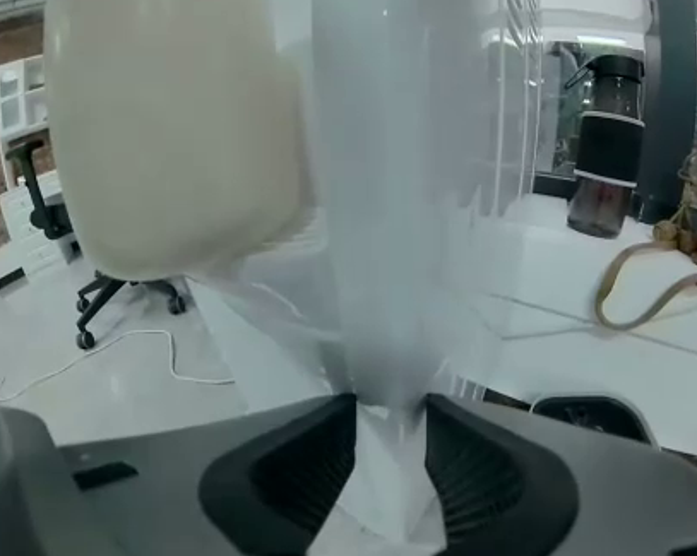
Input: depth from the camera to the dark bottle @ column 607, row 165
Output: It's roughly 21.9 cm from the lens.
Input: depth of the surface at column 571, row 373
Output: It's roughly 28.5 cm from the lens.
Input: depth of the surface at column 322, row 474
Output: It's roughly 8.3 cm from the lens.
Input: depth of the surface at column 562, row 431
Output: It's roughly 5.4 cm from the lens.
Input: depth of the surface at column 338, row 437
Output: It's roughly 9.3 cm from the lens.
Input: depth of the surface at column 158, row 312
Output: It's roughly 93.6 cm from the lens.
